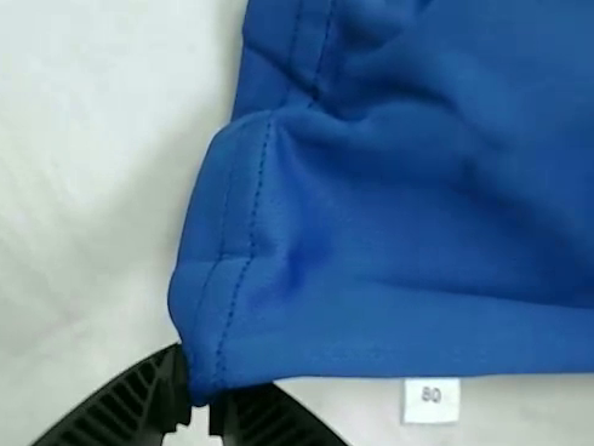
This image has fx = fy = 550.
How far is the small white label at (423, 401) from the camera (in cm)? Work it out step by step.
Real span ≈ 1.8 cm
Opposite edges: (403, 401), (460, 401)
Apparent span = 460 - 403 = 57 px
Distance from the camera = focal length · real span / apparent span = 550 · 1.8 / 57 = 17.4 cm
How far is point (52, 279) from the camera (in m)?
0.172
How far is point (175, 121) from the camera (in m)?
0.154
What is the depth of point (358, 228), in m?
0.153
